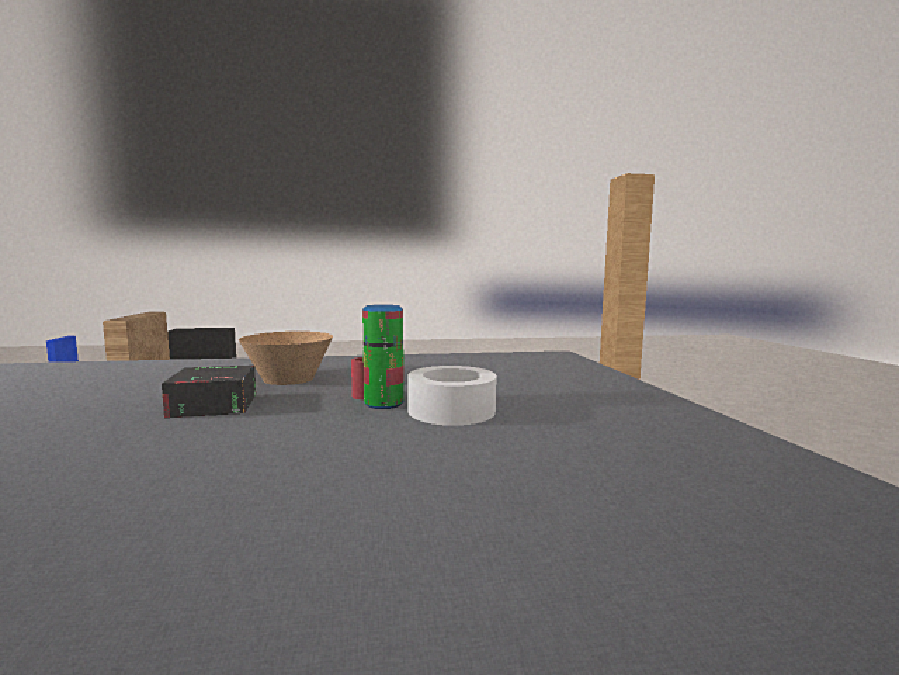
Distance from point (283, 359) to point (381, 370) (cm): 19.4
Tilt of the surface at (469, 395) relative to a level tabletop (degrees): 90
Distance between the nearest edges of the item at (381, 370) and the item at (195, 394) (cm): 14.9
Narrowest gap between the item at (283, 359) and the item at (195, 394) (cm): 3.4
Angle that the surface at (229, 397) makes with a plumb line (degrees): 0
